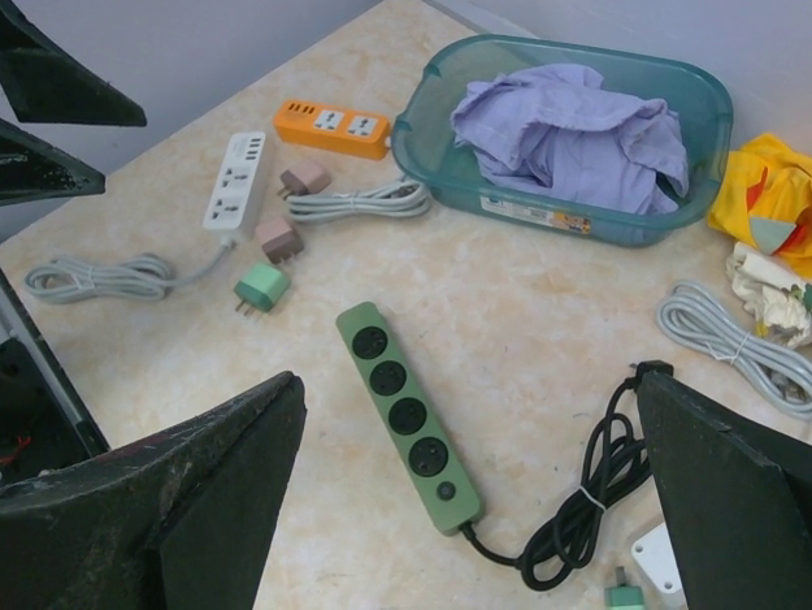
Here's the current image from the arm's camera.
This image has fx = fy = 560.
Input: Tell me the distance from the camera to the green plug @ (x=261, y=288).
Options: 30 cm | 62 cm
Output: 62 cm
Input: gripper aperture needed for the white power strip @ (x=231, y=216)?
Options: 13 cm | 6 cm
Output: 6 cm
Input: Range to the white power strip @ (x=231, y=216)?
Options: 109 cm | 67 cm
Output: 67 cm
